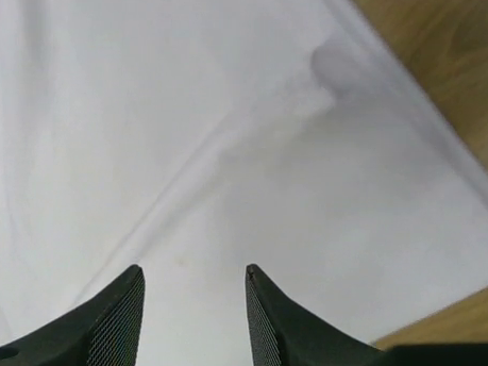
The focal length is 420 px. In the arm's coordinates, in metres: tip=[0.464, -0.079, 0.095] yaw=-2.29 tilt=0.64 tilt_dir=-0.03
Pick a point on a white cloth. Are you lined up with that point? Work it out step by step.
White cloth: at (188, 119)
Where the gripper would land if lowered straight down: (262, 201)
Offset right in the picture ≈ -0.041 m
Offset up in the picture ≈ 0.039 m
Picture right, in the arm's axes = (cos(yaw), sin(yaw)) = (cos(-2.29), sin(-2.29)) = (-0.659, -0.752)
Picture up, in the arm's axes = (-sin(yaw), cos(yaw)) = (0.752, -0.659)
Move = offset right × picture right + offset up × picture up = -0.041 × (-0.659, -0.752) + 0.039 × (0.752, -0.659) = (0.056, 0.005) m
Target = tip + move = (0.464, -0.079) + (0.056, 0.005) = (0.520, -0.074) m
Distance to move = √(0.056² + 0.005²) = 0.056 m
Lined up (within 0.02 m)? 0.056 ≥ 0.02, so no
